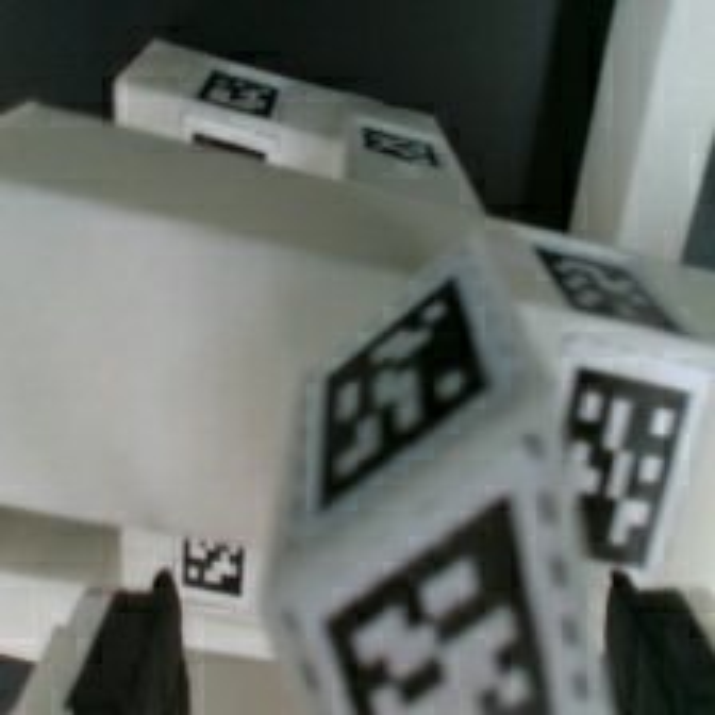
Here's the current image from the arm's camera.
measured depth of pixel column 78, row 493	8 centimeters
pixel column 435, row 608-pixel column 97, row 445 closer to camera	Pixel column 435, row 608
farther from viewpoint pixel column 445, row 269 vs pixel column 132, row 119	Pixel column 132, row 119
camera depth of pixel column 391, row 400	6 centimeters
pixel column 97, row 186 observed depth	7 centimeters
